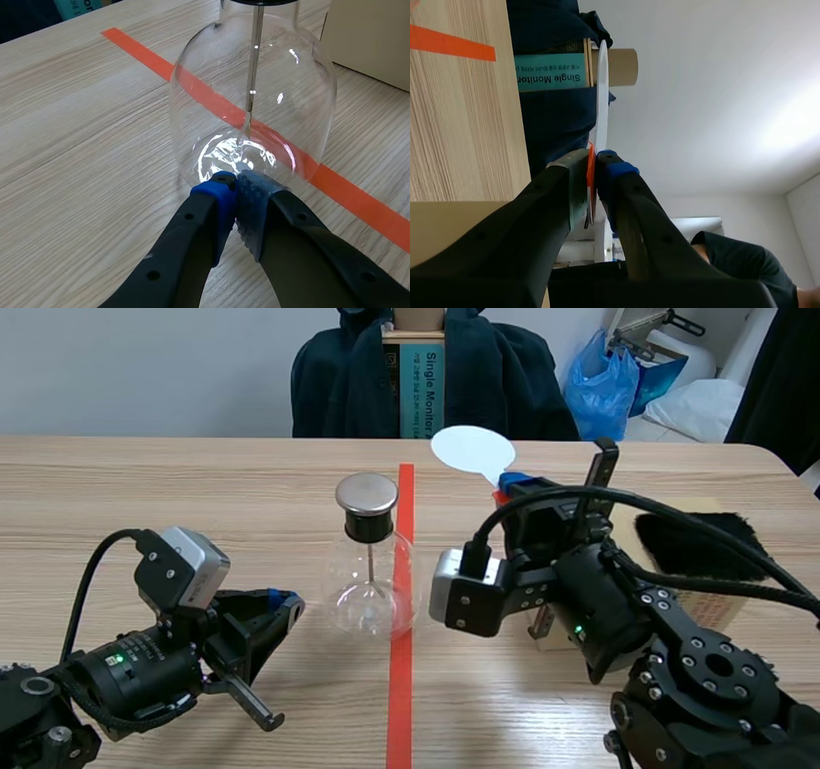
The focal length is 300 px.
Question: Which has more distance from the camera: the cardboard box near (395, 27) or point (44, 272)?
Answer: the cardboard box near (395, 27)

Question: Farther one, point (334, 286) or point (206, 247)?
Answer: point (206, 247)

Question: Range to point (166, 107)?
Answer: approx. 26.2 cm

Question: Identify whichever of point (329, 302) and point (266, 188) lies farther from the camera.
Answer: point (266, 188)

